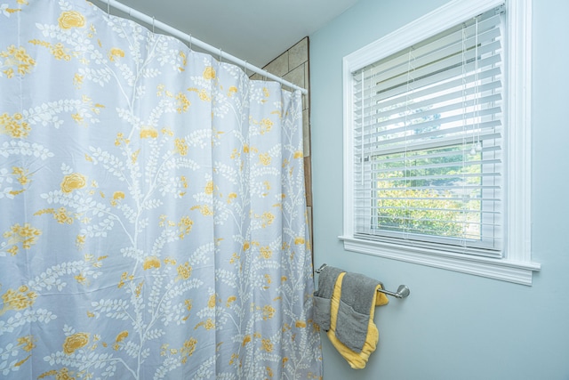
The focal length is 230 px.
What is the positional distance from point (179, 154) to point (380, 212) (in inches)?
39.9

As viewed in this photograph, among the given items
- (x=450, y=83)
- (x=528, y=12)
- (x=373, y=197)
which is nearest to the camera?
(x=528, y=12)

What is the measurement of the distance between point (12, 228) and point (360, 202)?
4.45 ft

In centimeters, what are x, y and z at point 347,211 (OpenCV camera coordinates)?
(35, 12, 129)

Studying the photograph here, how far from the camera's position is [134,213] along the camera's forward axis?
86cm

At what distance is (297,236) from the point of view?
1387mm

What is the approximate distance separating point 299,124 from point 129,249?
1081 mm

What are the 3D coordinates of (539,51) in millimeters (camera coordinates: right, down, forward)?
(811, -442, 727)

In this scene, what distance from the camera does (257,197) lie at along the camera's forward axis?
4.15 ft

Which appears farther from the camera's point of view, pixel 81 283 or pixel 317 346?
pixel 317 346

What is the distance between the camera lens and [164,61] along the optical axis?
939 millimetres

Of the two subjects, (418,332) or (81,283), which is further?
(418,332)

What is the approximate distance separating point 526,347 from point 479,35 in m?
1.10

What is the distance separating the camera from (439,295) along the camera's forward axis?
3.09ft

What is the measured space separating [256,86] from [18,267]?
1.19m

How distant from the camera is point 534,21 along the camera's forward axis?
731 millimetres

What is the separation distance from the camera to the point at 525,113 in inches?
29.2

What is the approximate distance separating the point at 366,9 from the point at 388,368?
1803mm

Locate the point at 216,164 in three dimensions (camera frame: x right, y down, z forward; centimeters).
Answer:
(-33, -12, 110)

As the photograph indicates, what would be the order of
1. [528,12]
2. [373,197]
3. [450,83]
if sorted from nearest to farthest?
[528,12] < [450,83] < [373,197]

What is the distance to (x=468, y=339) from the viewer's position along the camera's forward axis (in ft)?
2.84

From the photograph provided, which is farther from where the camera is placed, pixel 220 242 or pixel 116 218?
pixel 220 242

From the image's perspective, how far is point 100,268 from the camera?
31.0 inches
